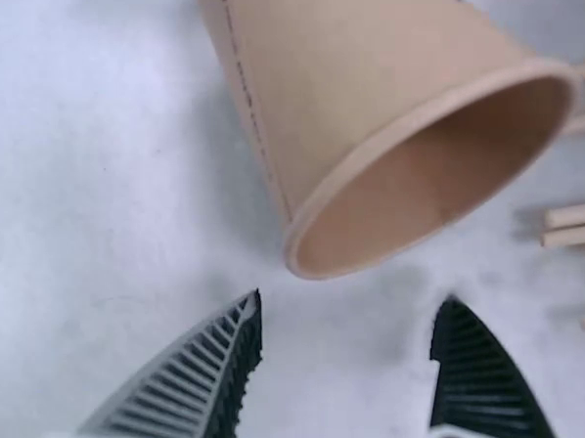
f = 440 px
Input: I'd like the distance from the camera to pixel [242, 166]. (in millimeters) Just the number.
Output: 160
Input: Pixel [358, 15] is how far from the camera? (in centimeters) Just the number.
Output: 8.7
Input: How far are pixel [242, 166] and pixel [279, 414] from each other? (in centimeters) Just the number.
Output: 8.7
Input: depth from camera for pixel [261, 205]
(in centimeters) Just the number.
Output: 15.9
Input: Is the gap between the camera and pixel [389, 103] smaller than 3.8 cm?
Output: No.
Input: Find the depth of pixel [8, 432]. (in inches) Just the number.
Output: 6.3
